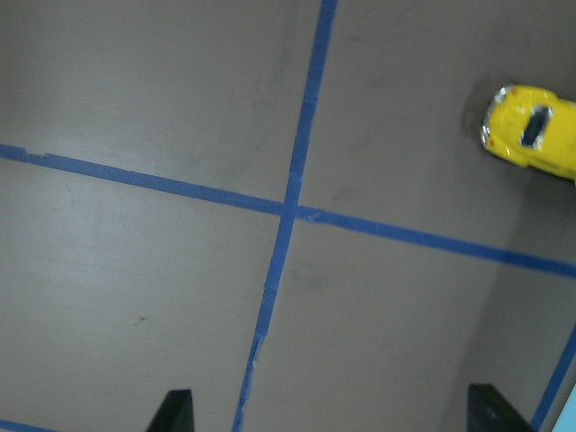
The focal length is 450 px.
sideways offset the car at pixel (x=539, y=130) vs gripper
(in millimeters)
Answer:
Right 139 mm.
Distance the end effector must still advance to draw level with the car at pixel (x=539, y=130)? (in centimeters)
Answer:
12.7 cm.
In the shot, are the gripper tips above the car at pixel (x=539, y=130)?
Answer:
No.
